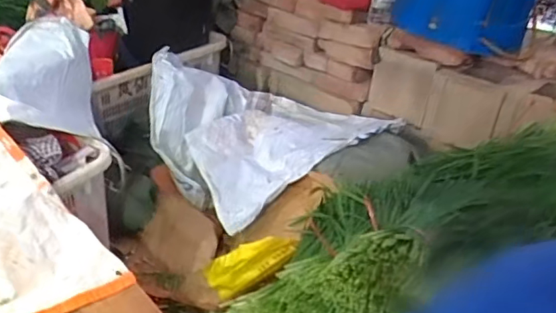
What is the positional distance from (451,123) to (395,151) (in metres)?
0.174

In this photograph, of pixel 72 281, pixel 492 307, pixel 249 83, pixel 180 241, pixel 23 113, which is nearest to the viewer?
pixel 492 307

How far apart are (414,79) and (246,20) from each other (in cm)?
75.0

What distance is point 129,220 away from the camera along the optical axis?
1501mm

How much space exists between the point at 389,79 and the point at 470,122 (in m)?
0.255

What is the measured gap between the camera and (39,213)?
102.0cm

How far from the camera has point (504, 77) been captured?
153.0 cm

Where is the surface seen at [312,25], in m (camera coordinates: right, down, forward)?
(0.111, -0.432, 1.833)

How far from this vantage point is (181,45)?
6.709ft

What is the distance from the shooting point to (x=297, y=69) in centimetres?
191.6

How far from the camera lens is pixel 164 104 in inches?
63.28

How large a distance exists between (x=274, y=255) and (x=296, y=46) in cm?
91.6

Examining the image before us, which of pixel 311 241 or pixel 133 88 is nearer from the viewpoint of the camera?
pixel 311 241

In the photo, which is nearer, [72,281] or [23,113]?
[72,281]

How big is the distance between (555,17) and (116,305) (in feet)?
5.099

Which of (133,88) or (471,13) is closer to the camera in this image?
(471,13)

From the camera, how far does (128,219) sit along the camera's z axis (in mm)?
1500

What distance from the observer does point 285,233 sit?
1.433m

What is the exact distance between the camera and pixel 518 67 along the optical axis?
59.92 inches

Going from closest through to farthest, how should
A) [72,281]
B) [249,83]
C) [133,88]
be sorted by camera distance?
[72,281], [133,88], [249,83]

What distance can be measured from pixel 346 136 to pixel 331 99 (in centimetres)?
29.2

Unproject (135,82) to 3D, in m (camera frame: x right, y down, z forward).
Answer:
(-0.454, -0.236, 1.692)

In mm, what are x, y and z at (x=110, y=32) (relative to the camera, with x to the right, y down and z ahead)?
(-552, -408, 1745)
